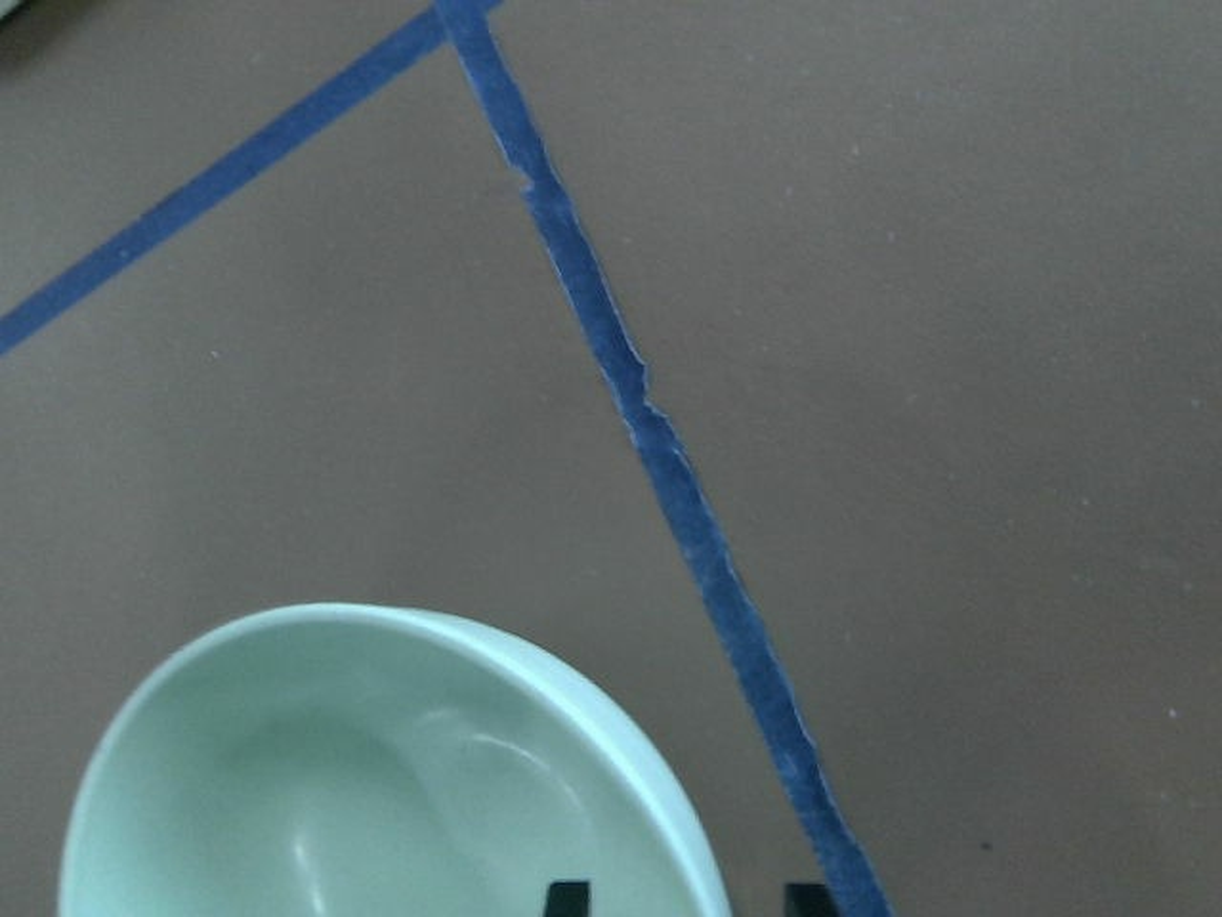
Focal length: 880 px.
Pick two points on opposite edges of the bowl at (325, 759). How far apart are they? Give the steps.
Physical size ≈ 11.2 cm
Edge pixels: (90, 760), (663, 760)
Size in pixels = 663 - 90 = 573 px
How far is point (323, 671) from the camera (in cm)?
18.2
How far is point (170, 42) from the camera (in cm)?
23.3
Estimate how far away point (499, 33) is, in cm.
20.3
